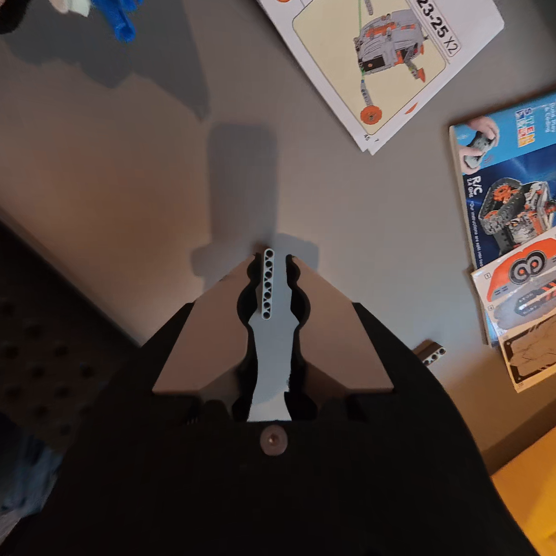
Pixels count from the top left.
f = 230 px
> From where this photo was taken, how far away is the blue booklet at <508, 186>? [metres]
0.182m
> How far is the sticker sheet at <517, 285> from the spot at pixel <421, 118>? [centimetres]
16.0cm
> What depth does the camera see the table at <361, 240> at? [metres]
0.186m
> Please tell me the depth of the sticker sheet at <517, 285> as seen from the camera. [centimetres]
19.7cm
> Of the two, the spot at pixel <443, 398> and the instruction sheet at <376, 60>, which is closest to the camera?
The spot at pixel <443, 398>
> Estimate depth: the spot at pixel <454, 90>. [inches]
6.7in
